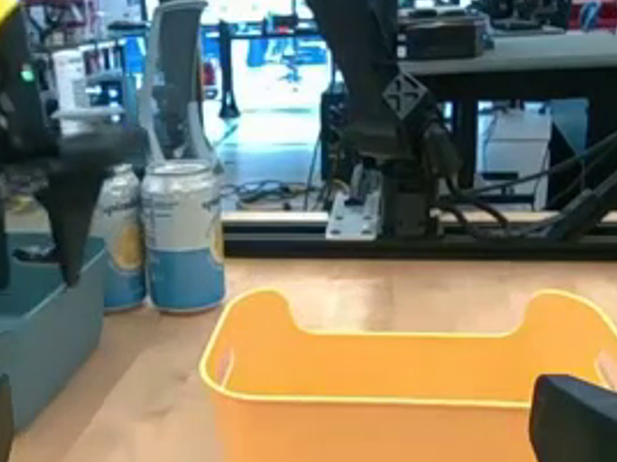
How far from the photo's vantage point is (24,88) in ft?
1.439

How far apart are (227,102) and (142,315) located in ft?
12.444

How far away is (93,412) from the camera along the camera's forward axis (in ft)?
1.573

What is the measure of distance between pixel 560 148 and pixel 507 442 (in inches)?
49.23

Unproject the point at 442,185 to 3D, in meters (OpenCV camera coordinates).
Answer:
(0.146, -0.049, 0.861)

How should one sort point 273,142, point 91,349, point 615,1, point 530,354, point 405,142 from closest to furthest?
point 530,354 < point 91,349 < point 405,142 < point 615,1 < point 273,142

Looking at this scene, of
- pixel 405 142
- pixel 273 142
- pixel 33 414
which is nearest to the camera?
pixel 33 414

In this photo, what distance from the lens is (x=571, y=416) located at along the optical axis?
0.102 metres

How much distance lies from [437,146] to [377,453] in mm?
449

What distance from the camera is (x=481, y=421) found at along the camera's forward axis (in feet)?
1.068

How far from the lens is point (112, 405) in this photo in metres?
0.490

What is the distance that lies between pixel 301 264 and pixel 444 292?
15.2cm

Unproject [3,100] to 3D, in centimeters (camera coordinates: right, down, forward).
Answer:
(-18.1, -7.8, 43.0)

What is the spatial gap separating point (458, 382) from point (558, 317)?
0.065 metres

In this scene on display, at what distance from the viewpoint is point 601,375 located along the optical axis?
0.387m

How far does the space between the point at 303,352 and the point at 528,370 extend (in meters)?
0.125

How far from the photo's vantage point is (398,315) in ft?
2.066

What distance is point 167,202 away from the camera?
0.606m

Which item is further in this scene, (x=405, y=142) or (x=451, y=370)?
(x=405, y=142)

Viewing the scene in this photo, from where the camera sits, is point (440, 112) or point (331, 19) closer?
point (331, 19)

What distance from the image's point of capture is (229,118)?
4.365 metres

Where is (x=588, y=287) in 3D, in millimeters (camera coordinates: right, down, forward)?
(243, 51, 687)

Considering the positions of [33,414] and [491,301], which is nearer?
[33,414]
